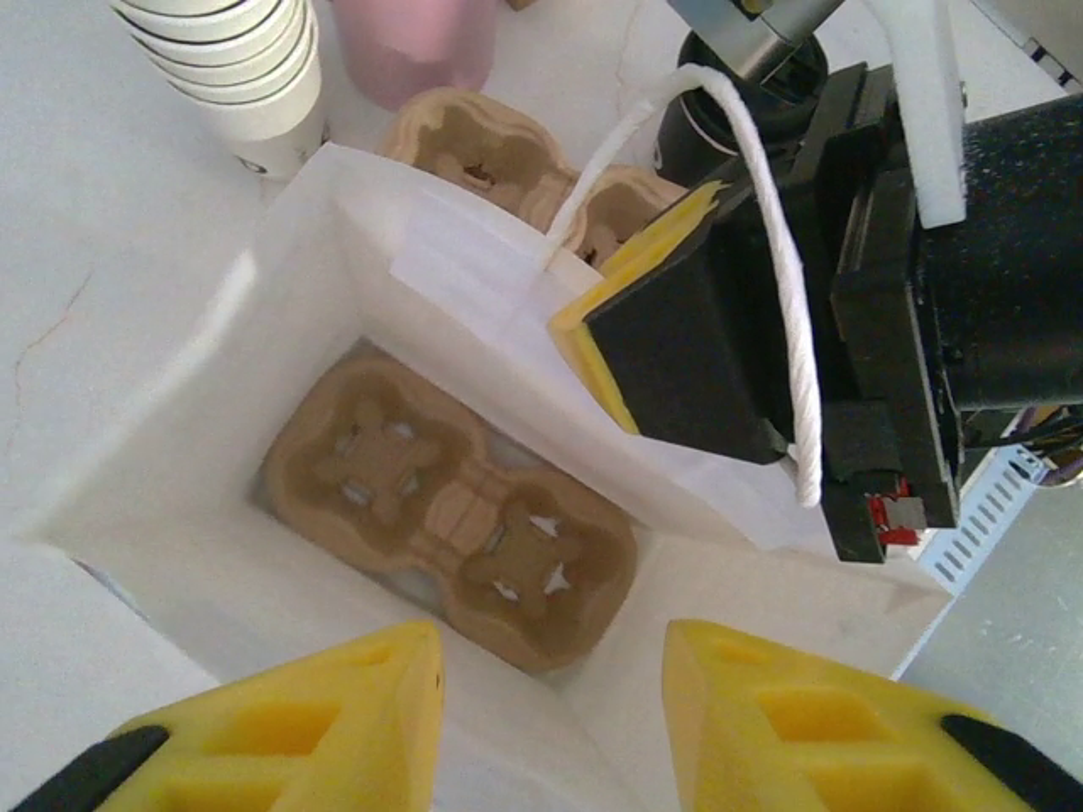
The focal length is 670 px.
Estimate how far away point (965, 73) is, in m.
0.526
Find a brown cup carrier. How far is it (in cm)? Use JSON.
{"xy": [381, 472], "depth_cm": 38.1}
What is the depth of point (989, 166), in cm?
11.8
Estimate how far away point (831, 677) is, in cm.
7.2
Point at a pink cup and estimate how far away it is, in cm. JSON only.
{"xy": [403, 46], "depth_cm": 39.1}
